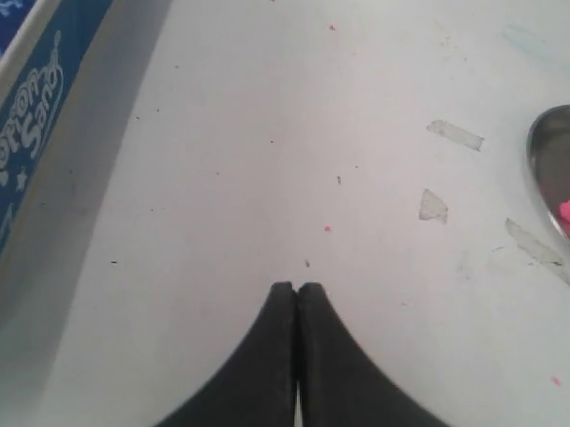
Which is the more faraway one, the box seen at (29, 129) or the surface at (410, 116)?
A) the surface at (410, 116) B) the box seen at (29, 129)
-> A
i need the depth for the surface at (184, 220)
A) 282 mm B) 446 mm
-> A
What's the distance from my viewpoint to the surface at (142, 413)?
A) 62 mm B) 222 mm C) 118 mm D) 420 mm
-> B
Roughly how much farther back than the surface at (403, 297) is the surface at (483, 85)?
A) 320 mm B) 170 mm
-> B
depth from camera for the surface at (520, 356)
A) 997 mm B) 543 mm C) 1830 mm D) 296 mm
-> D
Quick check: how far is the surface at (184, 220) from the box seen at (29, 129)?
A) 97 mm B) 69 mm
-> A
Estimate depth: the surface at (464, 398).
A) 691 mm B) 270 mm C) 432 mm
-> B
